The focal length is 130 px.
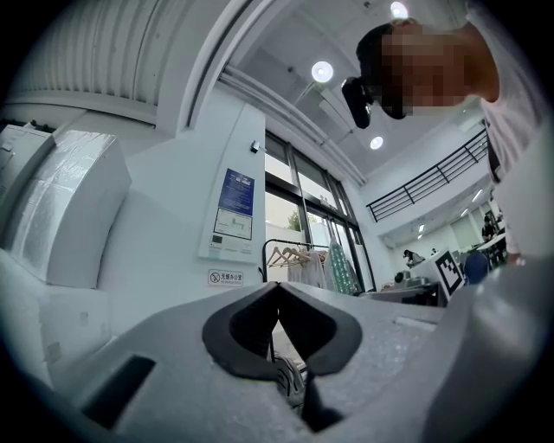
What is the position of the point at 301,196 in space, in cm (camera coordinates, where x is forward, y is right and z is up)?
(232.0, 44.1, 40.5)

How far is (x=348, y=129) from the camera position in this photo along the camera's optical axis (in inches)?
140.57

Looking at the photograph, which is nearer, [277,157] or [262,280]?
[262,280]

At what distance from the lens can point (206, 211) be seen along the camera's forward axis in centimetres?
92.4

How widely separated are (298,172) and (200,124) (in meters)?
2.292

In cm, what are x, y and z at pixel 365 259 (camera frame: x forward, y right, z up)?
(355.8, 277.5, -125.9)

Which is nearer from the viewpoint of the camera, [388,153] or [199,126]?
[199,126]

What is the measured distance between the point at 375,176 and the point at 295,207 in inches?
189.17

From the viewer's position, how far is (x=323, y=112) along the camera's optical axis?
317.8cm

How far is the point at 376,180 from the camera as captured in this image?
458.2 centimetres

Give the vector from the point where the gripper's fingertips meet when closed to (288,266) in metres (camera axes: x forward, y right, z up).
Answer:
(1.219, 0.112, -0.442)

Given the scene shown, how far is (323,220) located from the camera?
2711 millimetres

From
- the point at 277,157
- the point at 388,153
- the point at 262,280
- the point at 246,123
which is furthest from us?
the point at 388,153

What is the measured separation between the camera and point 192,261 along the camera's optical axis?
0.730 m

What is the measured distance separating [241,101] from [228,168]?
226.0 cm

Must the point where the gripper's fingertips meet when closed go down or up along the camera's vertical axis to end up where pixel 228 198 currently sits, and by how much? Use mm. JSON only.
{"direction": "up", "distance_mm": 227}

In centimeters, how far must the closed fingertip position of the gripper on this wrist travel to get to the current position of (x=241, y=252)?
88.1

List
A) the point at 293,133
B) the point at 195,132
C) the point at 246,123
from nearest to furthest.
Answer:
the point at 195,132
the point at 246,123
the point at 293,133

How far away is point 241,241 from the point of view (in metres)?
0.966

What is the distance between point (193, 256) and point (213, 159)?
3.071ft

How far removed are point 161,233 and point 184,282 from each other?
343 mm

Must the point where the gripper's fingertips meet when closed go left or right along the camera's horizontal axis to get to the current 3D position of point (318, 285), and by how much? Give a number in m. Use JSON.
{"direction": "right", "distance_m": 0.327}

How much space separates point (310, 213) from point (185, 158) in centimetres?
213.1

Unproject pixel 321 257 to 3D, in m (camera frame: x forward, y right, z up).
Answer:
(1.067, 0.380, -0.329)

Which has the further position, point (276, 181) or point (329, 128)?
point (329, 128)

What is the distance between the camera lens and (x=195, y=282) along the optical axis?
687mm

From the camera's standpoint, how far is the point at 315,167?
13.483 ft
